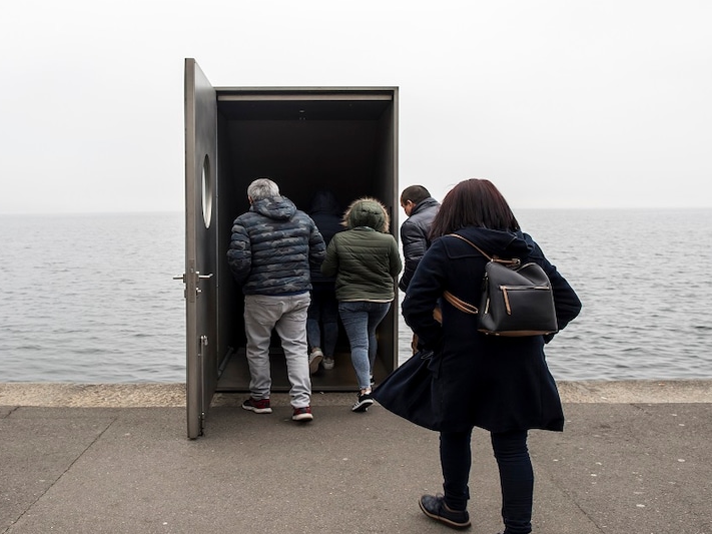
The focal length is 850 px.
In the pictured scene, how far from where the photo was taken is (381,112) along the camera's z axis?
7202 millimetres

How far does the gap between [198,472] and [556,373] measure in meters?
11.6

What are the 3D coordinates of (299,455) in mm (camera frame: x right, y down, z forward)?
(-335, 1124, 5067)

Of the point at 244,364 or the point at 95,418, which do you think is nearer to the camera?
the point at 95,418

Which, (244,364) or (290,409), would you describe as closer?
(290,409)

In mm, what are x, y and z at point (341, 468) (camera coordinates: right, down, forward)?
(-81, 1146, 4847)

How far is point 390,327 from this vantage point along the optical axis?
7.02m

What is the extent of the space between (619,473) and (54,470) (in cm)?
319

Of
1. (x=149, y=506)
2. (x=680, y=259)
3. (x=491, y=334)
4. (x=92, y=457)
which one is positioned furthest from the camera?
(x=680, y=259)

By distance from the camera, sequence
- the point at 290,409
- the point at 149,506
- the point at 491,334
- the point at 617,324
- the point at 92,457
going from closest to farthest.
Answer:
the point at 491,334, the point at 149,506, the point at 92,457, the point at 290,409, the point at 617,324

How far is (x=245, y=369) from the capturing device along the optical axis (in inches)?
287

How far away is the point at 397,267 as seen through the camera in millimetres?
6263

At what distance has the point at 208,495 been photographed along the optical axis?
4388 millimetres

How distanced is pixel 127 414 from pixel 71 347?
46.2 feet

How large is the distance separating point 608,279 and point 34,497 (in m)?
32.4

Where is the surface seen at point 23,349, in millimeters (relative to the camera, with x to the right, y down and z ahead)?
(-7680, 1898, 19265)

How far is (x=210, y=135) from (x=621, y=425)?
11.4ft

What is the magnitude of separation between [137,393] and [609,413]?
3490 millimetres

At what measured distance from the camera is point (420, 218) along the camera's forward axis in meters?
6.00

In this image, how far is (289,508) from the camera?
423cm

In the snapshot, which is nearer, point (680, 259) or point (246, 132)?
point (246, 132)

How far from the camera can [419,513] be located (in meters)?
4.20

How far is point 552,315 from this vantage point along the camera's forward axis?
354 centimetres
